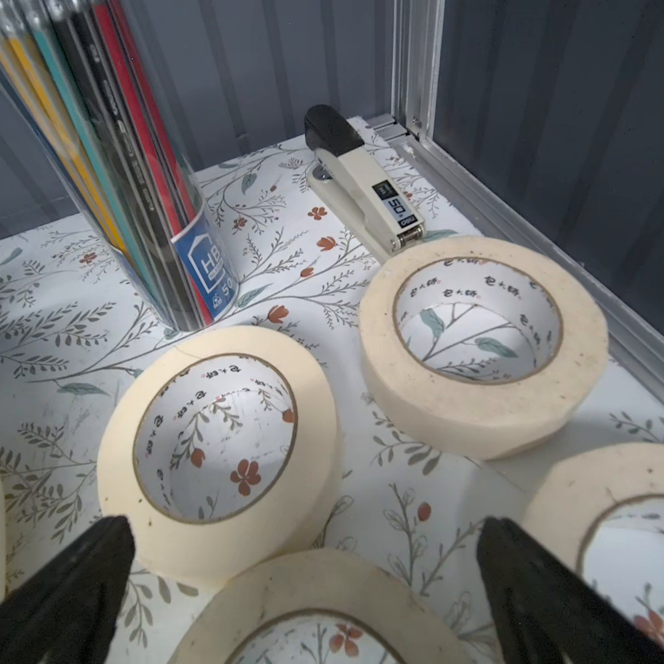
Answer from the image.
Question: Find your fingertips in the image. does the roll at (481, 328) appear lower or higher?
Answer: Higher

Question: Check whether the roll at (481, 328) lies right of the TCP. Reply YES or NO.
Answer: YES

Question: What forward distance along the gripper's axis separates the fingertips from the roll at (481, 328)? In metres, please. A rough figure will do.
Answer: About 0.15 m

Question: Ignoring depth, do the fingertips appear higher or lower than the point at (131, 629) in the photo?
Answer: Higher

